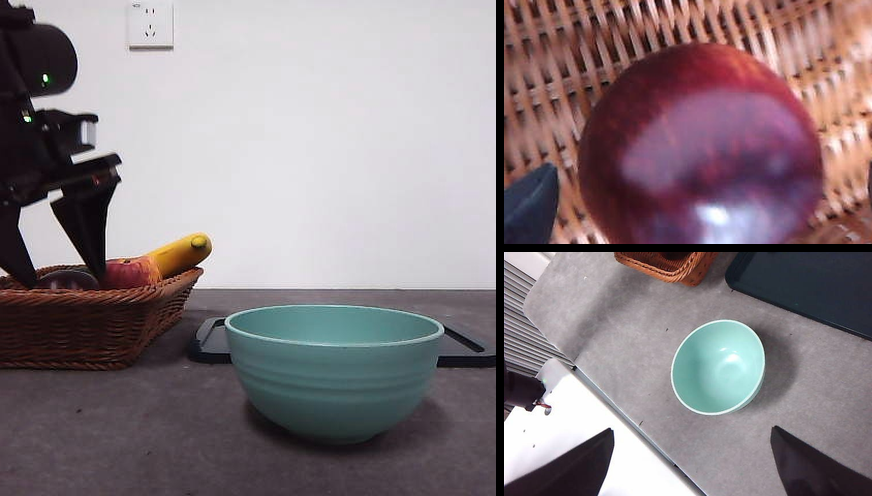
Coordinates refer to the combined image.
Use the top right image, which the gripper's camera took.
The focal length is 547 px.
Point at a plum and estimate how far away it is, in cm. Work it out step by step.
Pixel: (701, 168)
Edges: (603, 95), (792, 236)
Apparent size = √((792 − 603)² + (236 − 95)²) = 236 px
True size ≈ 5.6 cm
Distance = focal length × true size / apparent size = 547 × 5.6 / 236 = 13.0 cm
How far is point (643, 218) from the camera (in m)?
0.121
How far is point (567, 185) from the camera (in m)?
0.178
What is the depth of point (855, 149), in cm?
19.3
